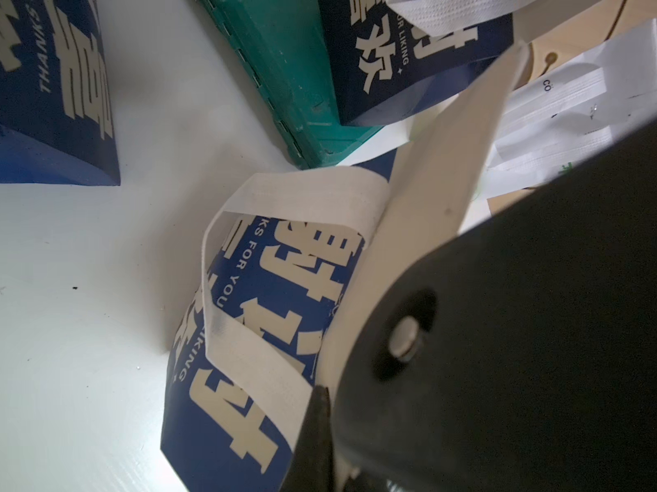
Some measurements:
Question: which is deeper the blue bag seen at <283, 298> or the point at <230, 153>
Answer: the point at <230, 153>

Question: Range to the point at <138, 268>?
Answer: approximately 25.6 cm

Question: Would you say the point at <246, 41> or the point at <456, 35> is farther from the camera?
Answer: the point at <246, 41>

Question: What is the distance between the camera and the point at <162, 166>?
Answer: approximately 26.7 cm

